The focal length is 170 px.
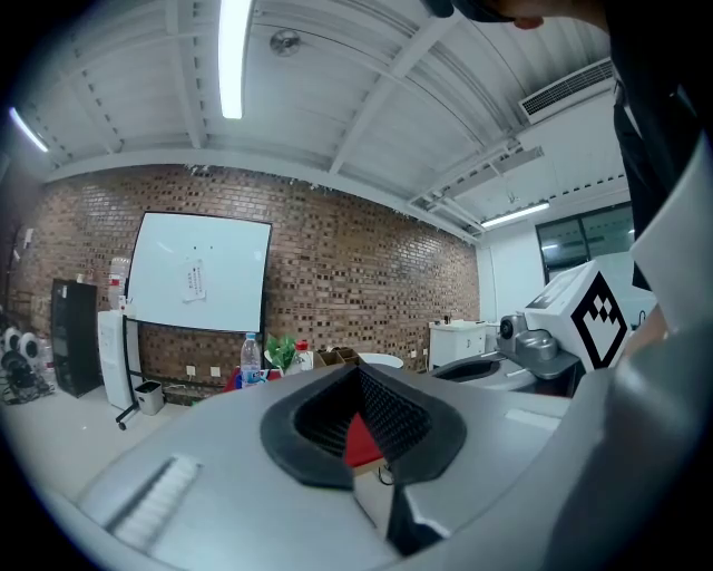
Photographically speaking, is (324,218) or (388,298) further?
(388,298)

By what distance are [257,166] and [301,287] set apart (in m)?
1.534

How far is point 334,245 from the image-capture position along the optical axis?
1918 mm

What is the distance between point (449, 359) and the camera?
211.1 cm

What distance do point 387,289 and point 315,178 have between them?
5.564 feet

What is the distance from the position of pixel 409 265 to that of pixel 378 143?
1.719m

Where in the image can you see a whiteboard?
[197,272]

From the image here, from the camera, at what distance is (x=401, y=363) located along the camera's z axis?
1.540 m

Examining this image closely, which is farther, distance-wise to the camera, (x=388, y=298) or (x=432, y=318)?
(x=432, y=318)

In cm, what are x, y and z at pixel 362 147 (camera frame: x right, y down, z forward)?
(7.5, -173.8, 181.6)

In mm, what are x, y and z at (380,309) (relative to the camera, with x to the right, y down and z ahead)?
(301, 335, 2108)

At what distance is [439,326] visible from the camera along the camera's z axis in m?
2.336

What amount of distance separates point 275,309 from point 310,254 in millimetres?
677

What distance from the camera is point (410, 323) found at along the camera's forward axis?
2.320 m

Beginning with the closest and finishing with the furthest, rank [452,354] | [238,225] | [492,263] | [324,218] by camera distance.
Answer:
[238,225] → [324,218] → [452,354] → [492,263]

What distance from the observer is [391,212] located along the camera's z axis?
7.870 feet

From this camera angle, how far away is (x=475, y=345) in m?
2.301

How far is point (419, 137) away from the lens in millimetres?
1582
